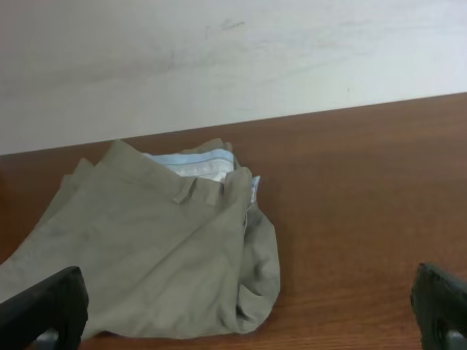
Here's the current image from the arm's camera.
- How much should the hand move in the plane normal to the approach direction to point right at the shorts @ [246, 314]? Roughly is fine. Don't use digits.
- Zero centimetres to the left; fourteen centimetres down.
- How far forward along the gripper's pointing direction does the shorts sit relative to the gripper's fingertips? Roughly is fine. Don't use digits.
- Eleven centimetres.
